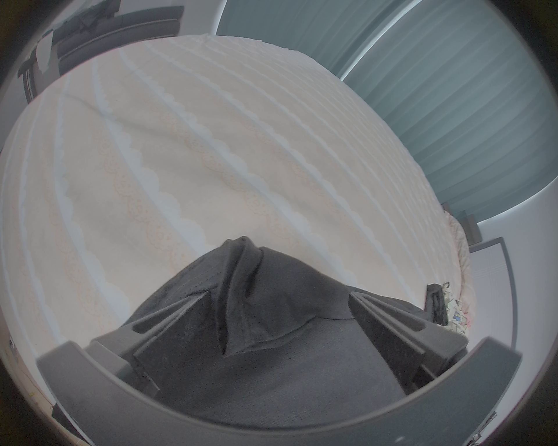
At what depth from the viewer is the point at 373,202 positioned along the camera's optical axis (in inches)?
9.06

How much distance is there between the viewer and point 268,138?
17.3 centimetres

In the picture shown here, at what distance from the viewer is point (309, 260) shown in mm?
138

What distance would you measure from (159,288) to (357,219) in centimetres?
22.5

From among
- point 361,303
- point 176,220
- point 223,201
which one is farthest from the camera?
point 223,201

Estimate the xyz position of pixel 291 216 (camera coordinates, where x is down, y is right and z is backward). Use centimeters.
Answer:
(-0.7, 1.3, -14.7)

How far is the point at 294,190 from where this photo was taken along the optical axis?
6.29 inches

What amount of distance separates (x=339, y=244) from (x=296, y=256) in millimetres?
60

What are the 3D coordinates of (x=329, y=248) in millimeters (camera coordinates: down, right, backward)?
(27, 53, -153)

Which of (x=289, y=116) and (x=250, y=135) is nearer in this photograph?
(x=250, y=135)

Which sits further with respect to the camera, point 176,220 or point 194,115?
point 194,115

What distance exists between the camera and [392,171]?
34.7 centimetres

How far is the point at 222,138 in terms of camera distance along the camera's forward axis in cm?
14.4

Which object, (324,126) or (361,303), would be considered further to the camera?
(324,126)

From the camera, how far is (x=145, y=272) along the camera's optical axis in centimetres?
8.0

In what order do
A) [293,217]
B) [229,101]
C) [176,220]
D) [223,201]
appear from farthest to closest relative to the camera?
[229,101] → [293,217] → [223,201] → [176,220]

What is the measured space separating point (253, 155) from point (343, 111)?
15.49 inches

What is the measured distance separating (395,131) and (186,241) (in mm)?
1476

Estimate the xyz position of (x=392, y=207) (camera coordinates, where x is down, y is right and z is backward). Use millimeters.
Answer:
(-33, 232, -263)

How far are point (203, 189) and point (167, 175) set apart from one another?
0.116 ft

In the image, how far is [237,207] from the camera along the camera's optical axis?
4.97 inches

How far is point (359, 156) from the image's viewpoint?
10.72 inches

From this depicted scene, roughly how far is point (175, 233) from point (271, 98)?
0.26 metres
